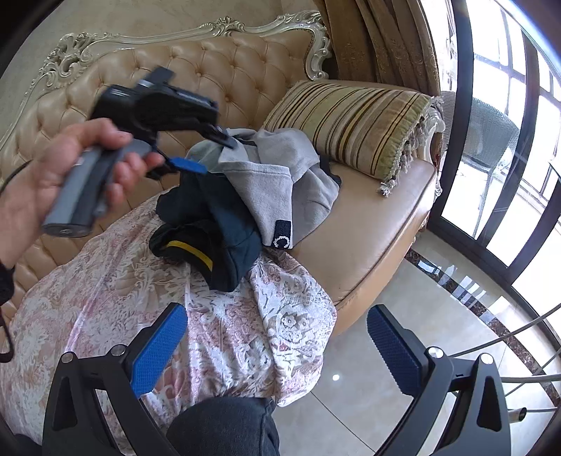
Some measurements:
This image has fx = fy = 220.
What distance is the tufted beige sofa at (224,70) from the camera at (cm)? -> 60.8 cm.
From the camera, how far is the striped cushion at (354,119) (cm)? -> 45.9 cm.
The pink floral cover at (140,302) further away than point (404,335)? True or false? -> True.
Checking: how far is point (158,86) from my camera right now (cm)? -> 14.4 cm.
Distance from the striped cushion at (354,119) to the grey sweatshirt at (277,182) (cm)? -> 32.5 cm.
What depth would a depth sensor at the camera report for the grey sweatshirt at (277,182) (cm)? -> 31.8 cm.
Could you estimate how far point (288,131) is from the camera (cm)? -> 40.2 cm.
